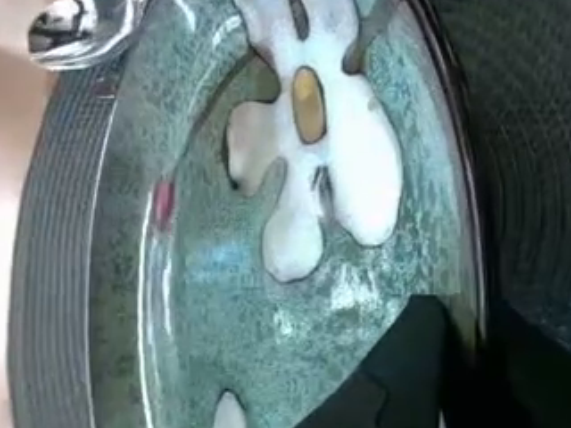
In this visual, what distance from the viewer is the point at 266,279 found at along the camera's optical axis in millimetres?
167

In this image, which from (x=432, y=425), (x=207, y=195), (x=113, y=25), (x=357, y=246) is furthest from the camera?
(x=113, y=25)

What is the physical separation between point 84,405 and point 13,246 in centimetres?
9.3

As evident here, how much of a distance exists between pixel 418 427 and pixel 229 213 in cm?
13.1

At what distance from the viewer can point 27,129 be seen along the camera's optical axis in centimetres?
31.3

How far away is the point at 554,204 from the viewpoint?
0.154m

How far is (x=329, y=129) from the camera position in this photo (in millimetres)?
149

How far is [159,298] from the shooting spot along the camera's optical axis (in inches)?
8.20

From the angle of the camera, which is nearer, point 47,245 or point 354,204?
point 354,204

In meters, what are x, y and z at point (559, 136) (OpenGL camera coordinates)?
(0.079, 0.023, -0.156)

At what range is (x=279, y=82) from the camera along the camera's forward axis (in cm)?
16.7

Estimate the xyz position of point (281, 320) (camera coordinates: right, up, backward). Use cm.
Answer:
(-0.1, -2.9, -16.0)

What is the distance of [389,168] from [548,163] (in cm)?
5.8

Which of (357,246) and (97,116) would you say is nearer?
(357,246)

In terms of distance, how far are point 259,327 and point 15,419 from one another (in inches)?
6.45

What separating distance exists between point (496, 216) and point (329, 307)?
0.193 ft

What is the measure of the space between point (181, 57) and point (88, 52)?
9.5 cm

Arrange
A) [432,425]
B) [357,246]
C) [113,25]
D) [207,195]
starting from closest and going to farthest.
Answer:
[432,425]
[357,246]
[207,195]
[113,25]

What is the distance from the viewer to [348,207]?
14.2 cm

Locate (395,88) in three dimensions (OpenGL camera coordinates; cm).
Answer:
(2.5, 2.8, -12.8)

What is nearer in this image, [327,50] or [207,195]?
[327,50]

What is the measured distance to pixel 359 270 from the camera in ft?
0.450

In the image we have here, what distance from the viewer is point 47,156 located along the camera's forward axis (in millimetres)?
298
